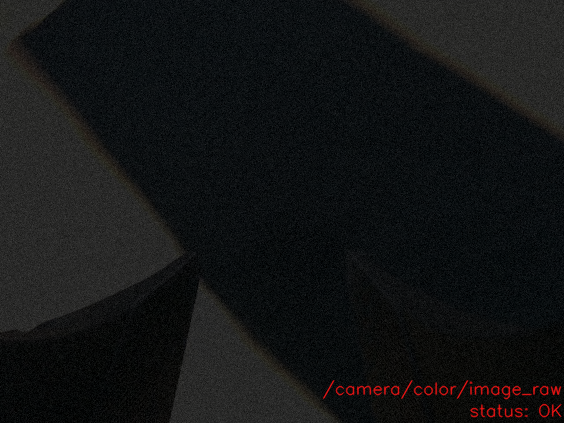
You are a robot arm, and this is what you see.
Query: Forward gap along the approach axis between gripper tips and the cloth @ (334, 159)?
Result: about 0.145m
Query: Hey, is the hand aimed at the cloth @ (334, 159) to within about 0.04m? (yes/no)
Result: no
